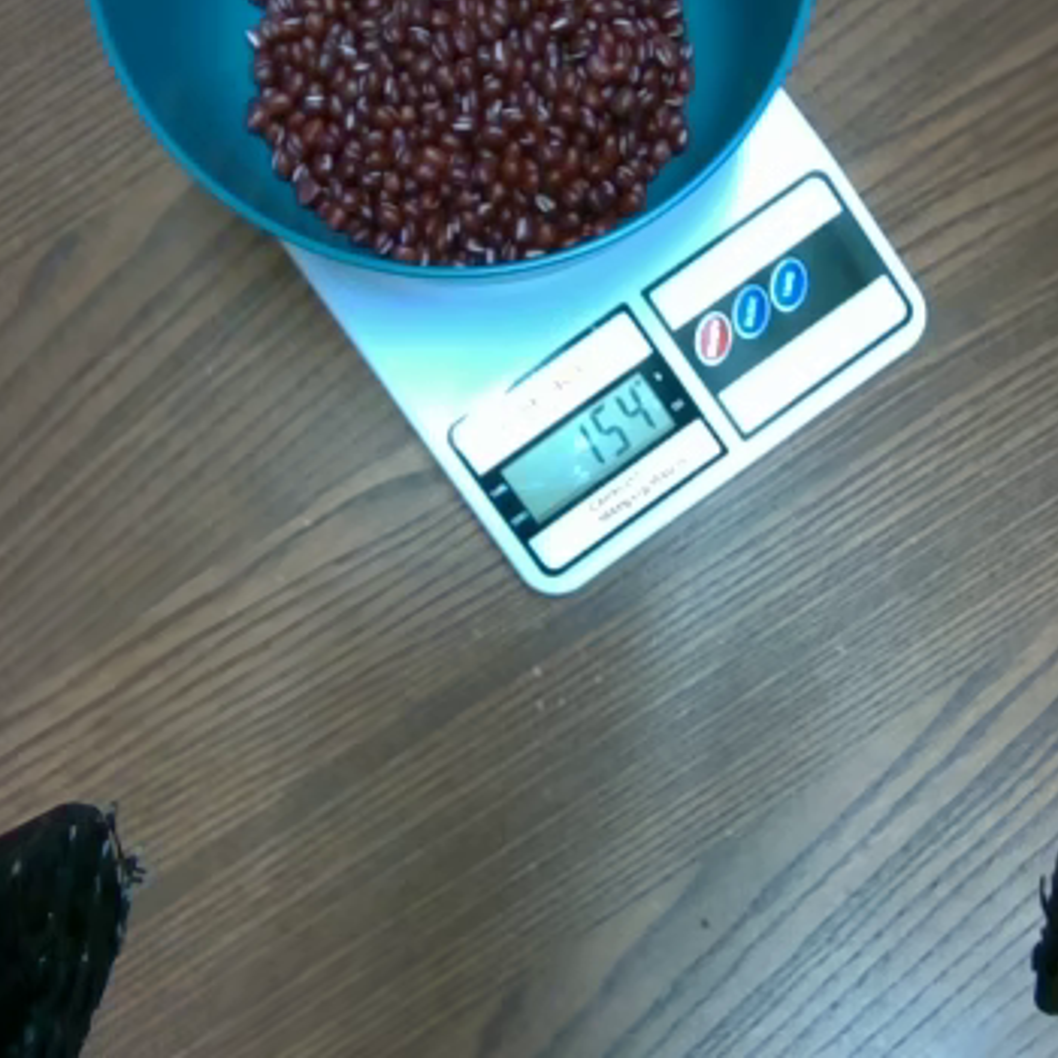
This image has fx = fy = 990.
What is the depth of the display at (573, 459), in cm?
30.3
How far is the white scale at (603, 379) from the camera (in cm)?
30.6
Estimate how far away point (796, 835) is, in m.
0.316
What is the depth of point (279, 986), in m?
0.311
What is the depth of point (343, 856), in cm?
31.3
